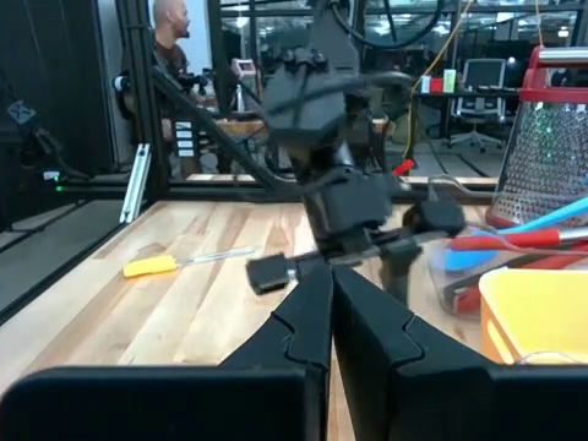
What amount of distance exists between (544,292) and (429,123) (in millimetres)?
3804

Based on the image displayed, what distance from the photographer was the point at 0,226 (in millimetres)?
2618

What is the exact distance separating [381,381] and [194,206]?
0.677m

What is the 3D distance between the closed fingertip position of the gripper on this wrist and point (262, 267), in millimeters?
230

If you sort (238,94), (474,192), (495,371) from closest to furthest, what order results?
(495,371)
(474,192)
(238,94)

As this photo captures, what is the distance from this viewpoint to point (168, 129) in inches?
28.54

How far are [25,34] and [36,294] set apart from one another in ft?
9.684

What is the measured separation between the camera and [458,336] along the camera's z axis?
1.209 ft

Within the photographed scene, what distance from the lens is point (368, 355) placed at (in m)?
0.072

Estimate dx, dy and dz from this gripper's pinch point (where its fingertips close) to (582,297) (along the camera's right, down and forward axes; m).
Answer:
(0.232, 0.046, 0.223)

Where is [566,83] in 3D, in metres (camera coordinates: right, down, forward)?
(0.334, -0.167, 0.479)

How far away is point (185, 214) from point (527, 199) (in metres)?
0.510

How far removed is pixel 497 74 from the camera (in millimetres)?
3584

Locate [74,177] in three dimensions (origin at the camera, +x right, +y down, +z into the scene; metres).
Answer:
(-0.431, -0.085, 0.787)

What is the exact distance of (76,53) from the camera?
3085 millimetres

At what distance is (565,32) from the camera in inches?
148.82

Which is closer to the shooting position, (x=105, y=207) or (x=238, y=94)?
(x=105, y=207)

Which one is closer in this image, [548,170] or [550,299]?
[550,299]

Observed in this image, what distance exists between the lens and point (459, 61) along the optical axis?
141.33 inches

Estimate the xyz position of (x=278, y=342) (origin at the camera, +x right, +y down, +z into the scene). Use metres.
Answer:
(-0.002, 0.020, 0.066)

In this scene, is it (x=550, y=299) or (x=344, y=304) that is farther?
(x=550, y=299)

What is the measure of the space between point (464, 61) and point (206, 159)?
137.38 inches

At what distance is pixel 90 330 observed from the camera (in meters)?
0.386

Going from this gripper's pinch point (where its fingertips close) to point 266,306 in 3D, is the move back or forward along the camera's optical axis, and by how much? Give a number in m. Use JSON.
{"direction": "forward", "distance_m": 0.311}

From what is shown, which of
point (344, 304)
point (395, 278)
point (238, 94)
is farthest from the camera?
point (238, 94)

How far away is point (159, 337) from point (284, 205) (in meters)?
0.381

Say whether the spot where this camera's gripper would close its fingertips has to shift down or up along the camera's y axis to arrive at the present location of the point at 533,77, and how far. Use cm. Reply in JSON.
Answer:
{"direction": "up", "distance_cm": 19.5}
